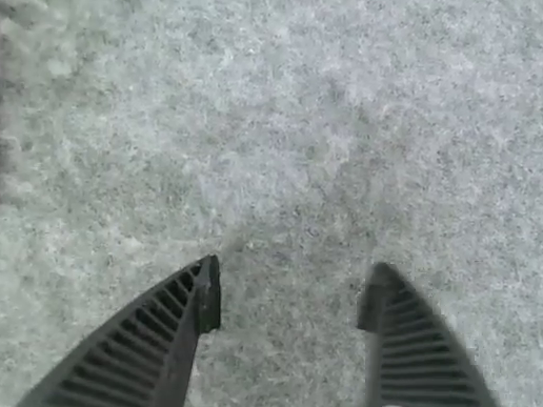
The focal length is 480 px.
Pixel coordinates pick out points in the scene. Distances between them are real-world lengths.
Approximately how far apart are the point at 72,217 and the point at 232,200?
54 millimetres

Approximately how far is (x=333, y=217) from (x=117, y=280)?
3.17 inches

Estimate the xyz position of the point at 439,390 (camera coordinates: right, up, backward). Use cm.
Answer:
(2.9, -3.2, -8.6)

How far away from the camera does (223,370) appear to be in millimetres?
154

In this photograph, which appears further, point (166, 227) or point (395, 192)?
point (395, 192)

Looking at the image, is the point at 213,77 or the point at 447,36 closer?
the point at 213,77

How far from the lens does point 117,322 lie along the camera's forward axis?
9.7 centimetres

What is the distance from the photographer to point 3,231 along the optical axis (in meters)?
0.147

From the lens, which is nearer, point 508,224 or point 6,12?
point 6,12

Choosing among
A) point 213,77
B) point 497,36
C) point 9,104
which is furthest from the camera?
point 497,36

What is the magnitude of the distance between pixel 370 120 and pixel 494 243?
69 millimetres

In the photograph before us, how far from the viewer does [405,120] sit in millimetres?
201

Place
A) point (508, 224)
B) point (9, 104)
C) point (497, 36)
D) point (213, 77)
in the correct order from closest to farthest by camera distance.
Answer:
point (9, 104) < point (213, 77) < point (508, 224) < point (497, 36)

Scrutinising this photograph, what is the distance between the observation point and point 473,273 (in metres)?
0.192

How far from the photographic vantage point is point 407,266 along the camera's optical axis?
0.184 meters

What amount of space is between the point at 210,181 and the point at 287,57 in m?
0.063

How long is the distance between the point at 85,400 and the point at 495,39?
225 mm

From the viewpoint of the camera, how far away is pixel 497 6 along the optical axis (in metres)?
0.230

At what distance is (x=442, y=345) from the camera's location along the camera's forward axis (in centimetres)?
9.7

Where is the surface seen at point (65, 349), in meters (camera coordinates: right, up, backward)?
(-0.063, -0.045, -0.144)

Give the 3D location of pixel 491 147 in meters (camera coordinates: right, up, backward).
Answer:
(0.093, 0.024, -0.210)

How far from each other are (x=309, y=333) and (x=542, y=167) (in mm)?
129

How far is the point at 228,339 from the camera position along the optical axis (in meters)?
0.157
